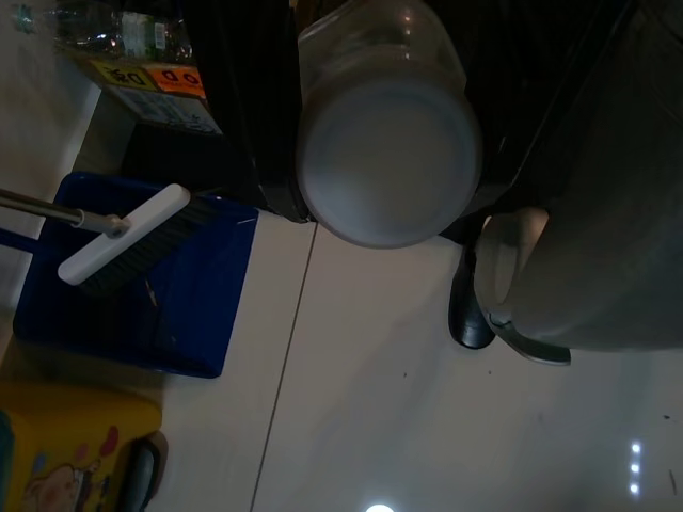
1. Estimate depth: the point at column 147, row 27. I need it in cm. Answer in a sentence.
Measured from the camera, the point at column 147, row 27 is 43.6 centimeters away.
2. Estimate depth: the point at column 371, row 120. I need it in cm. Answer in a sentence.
Measured from the camera, the point at column 371, row 120 is 7.1 centimeters away.
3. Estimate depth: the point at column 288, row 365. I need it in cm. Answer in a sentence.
Measured from the camera, the point at column 288, row 365 is 56.8 centimeters away.
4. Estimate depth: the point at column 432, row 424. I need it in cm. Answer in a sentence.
Measured from the camera, the point at column 432, row 424 is 53.6 centimeters away.
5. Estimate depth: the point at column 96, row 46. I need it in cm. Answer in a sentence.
Measured from the camera, the point at column 96, row 46 is 44.9 centimeters away.
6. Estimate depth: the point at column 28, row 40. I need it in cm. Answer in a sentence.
Measured from the camera, the point at column 28, row 40 is 45.9 centimeters away.
